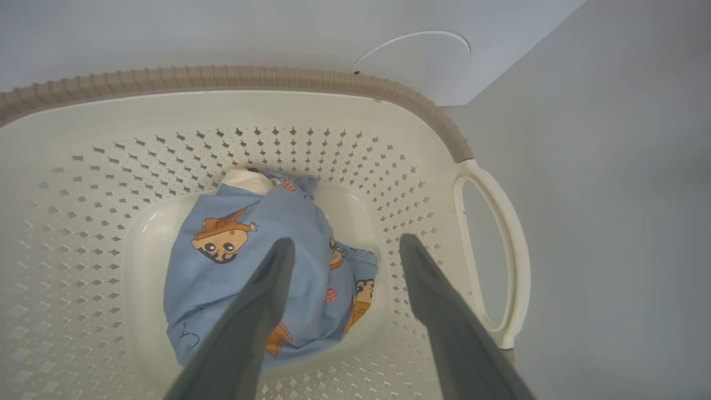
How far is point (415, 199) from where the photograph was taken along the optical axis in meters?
0.23

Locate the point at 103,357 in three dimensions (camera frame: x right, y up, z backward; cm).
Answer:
(-17.9, -11.6, -18.2)

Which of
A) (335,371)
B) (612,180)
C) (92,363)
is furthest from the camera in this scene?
(612,180)

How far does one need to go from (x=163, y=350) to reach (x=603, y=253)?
487mm

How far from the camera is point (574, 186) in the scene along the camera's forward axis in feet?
1.10

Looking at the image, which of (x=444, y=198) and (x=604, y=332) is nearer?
(x=444, y=198)

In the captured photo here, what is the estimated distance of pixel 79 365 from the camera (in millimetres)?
162

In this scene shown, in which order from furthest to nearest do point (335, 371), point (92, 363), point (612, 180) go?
point (612, 180) > point (335, 371) > point (92, 363)

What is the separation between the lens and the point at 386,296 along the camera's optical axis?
27.7cm

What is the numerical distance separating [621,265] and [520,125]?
0.21 meters

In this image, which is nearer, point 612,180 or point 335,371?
point 335,371

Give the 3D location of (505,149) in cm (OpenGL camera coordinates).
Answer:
(18.9, 5.7, -33.2)

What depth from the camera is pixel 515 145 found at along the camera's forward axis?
0.34 metres

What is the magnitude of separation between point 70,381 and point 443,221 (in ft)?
0.88

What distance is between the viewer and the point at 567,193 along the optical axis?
33.1cm

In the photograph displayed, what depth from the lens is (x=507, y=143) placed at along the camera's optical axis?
0.33m

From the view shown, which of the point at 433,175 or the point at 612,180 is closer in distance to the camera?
the point at 433,175

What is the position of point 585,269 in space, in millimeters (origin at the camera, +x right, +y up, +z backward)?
(275, -89, -310)

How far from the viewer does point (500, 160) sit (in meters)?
0.33

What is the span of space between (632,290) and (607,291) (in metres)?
0.04

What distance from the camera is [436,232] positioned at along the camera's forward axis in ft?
0.71

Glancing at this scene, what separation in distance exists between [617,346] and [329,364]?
1.079 ft

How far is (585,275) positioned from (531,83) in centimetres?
25.5
